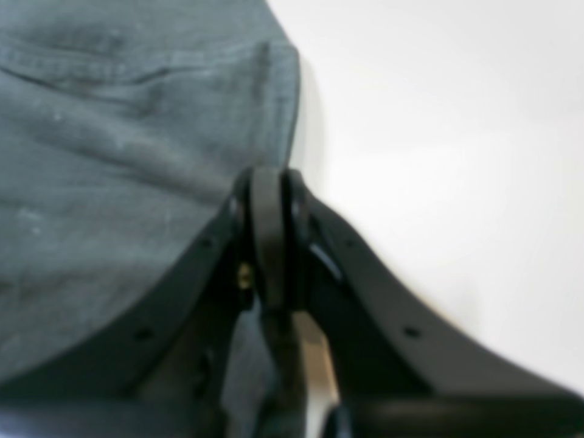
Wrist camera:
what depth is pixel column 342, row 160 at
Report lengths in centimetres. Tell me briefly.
From the lens, pixel column 342, row 160 is about 12.4 centimetres away.
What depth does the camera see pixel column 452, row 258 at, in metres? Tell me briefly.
Relative to the camera, pixel column 452, row 258 sits at a depth of 0.113 metres.
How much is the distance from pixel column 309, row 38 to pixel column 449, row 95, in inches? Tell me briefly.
Between pixel column 309, row 38 and pixel column 449, row 95, the distance is 2.3 inches.
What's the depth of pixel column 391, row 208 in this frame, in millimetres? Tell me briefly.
The depth of pixel column 391, row 208 is 118 millimetres.
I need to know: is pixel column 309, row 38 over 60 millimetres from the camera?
Yes
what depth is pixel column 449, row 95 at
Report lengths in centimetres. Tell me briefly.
In this image, the depth of pixel column 449, row 95 is roughly 12.6 centimetres.
